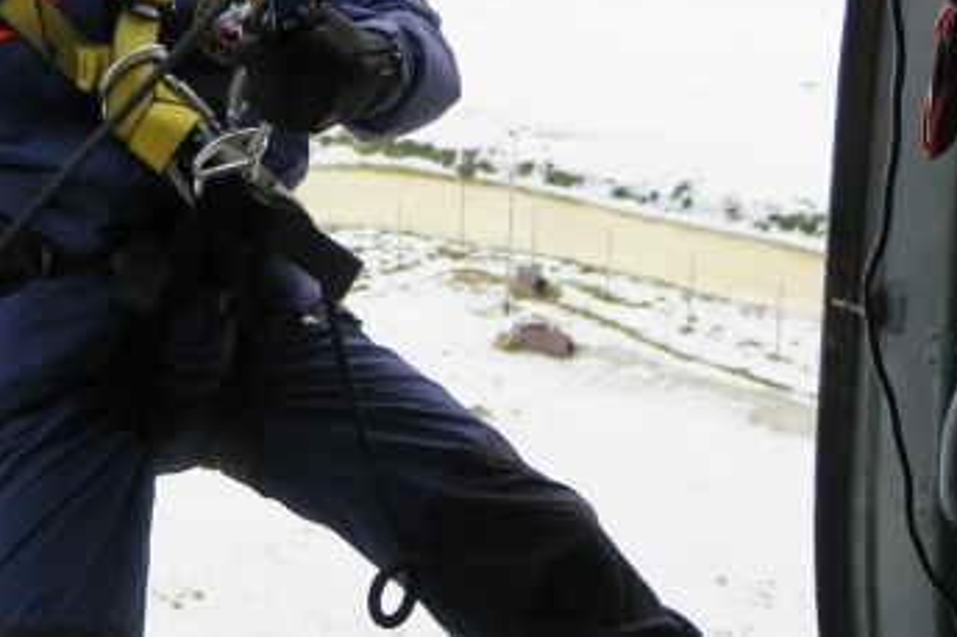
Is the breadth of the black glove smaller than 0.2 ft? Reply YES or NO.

NO

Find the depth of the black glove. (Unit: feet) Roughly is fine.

7 ft

